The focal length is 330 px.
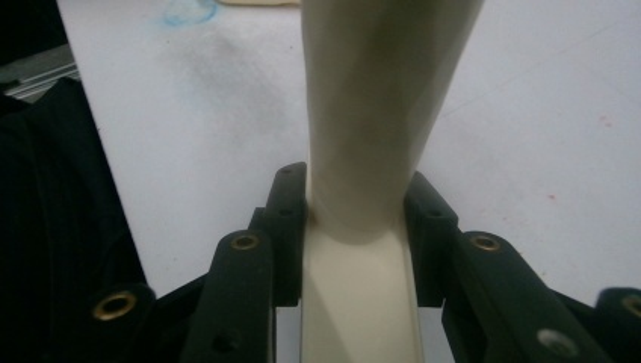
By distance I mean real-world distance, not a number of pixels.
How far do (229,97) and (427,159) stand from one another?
0.496 feet

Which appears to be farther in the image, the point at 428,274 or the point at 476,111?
the point at 476,111

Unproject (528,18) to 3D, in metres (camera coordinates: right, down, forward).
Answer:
(0.183, -0.142, 0.286)

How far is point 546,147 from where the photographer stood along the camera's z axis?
0.223 m

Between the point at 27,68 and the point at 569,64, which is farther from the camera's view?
the point at 27,68

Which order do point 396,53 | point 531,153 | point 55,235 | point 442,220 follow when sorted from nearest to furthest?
point 396,53 → point 442,220 → point 531,153 → point 55,235

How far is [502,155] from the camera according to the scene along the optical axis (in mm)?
221

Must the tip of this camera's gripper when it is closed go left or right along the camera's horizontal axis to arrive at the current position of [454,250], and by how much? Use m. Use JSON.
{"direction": "right", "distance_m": 0.022}

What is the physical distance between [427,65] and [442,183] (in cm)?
17.1

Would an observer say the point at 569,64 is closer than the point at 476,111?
No

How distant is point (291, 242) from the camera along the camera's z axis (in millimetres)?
78

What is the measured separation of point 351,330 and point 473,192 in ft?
0.540

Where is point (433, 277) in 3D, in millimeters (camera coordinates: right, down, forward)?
(28, 24, 81)

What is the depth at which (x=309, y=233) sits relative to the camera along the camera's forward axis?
8.9cm

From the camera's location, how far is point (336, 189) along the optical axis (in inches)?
3.00

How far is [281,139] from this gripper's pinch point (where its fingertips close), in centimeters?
12.7

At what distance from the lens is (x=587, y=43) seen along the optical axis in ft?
0.887

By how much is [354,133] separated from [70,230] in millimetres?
275

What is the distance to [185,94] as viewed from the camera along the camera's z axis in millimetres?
251

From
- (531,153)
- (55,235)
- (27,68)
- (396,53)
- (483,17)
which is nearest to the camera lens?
(396,53)

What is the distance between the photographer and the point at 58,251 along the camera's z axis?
0.238 m

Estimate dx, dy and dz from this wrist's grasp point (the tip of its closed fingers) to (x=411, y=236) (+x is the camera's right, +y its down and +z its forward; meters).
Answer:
(0.015, 0.008, -0.027)

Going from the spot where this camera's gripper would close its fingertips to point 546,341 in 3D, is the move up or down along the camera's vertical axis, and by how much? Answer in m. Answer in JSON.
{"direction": "down", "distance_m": 0.017}

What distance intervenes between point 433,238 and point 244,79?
21.9cm

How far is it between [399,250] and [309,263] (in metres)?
0.023

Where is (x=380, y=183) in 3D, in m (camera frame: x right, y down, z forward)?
(0.013, 0.001, 0.073)

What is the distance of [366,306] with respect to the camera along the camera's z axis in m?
0.076
